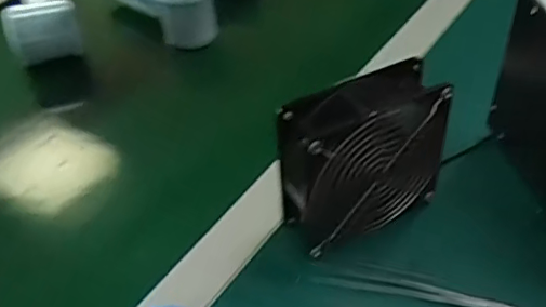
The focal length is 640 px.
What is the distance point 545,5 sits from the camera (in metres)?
0.44

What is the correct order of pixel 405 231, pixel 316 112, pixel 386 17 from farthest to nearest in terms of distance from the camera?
pixel 386 17
pixel 405 231
pixel 316 112

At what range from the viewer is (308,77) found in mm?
1005

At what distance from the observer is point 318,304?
0.44 meters

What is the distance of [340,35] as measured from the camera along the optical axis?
3.094 ft

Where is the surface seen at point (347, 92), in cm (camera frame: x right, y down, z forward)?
(5.1, -4.2, 43.5)

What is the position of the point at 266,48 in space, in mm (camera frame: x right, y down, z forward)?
(-9, -160, 984)

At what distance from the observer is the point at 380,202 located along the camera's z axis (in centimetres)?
47.3

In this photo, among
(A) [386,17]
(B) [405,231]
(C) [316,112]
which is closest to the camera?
(C) [316,112]

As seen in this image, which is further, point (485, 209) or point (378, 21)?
point (378, 21)

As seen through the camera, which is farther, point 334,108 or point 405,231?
point 405,231

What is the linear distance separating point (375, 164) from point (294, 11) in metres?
0.52

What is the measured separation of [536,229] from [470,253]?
6.9 centimetres

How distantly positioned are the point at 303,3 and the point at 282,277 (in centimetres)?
54.0

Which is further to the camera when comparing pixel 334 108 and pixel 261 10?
pixel 261 10

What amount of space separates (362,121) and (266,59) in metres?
0.61

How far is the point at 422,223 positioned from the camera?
1.580 ft

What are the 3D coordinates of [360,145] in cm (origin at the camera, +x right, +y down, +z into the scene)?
(5.8, -0.5, 42.1)

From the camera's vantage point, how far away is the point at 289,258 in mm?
468

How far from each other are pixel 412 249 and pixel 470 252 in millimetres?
44

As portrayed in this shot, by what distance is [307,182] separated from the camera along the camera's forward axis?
0.44 m

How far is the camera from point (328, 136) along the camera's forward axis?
0.42 m

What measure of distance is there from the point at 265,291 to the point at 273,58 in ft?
1.98
